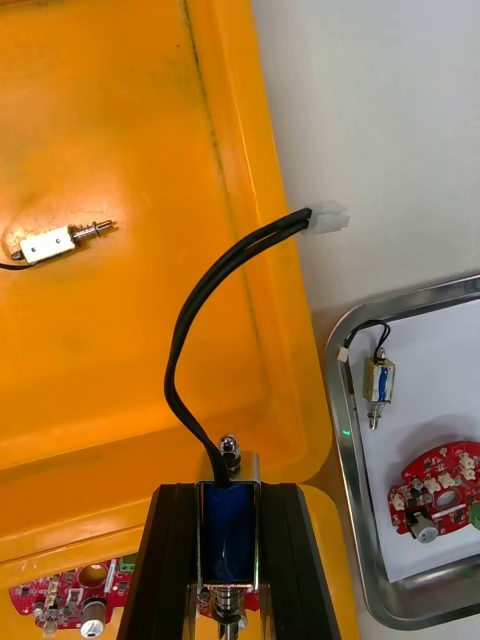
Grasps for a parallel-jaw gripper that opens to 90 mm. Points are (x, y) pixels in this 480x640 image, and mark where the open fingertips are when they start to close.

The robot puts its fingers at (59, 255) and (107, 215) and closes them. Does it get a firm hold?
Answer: No

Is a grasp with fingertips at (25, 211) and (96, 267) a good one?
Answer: Yes

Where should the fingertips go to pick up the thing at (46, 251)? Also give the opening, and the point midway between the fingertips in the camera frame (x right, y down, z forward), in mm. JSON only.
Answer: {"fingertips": [[60, 209], [84, 266]], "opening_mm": 36, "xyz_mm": [-96, -44, 238]}

